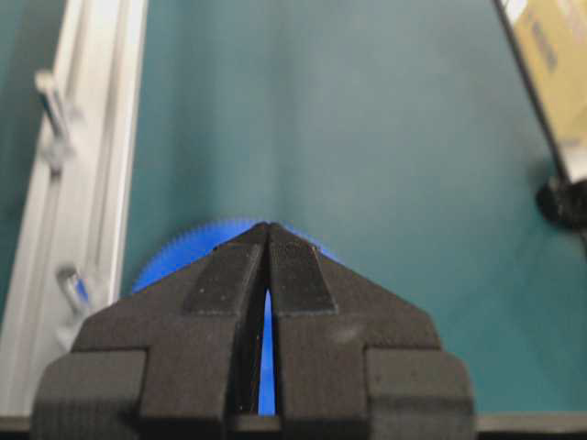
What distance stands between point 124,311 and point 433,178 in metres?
0.359

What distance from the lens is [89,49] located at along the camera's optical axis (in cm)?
44.3

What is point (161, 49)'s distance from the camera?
0.467 m

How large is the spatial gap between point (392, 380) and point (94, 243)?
0.295m

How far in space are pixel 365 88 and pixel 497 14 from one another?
17.7 cm

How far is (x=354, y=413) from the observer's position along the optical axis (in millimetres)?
77

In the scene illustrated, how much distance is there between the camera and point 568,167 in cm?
43.5

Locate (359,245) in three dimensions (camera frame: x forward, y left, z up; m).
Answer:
(0.387, -0.050, -0.019)

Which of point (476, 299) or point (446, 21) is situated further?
point (446, 21)

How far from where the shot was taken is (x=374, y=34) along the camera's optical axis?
0.509 m

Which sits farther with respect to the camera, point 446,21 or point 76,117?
point 446,21

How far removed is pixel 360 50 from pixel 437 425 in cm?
45.5

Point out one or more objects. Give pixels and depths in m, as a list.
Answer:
- shaft (50, 100): 0.353 m
- gear (175, 256): 0.353 m

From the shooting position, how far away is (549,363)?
35.8 centimetres

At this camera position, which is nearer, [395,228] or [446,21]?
[395,228]

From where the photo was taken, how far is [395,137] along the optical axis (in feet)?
1.456

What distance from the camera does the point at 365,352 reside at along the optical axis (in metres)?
0.088

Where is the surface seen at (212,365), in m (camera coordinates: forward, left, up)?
(0.088, 0.011, -0.022)
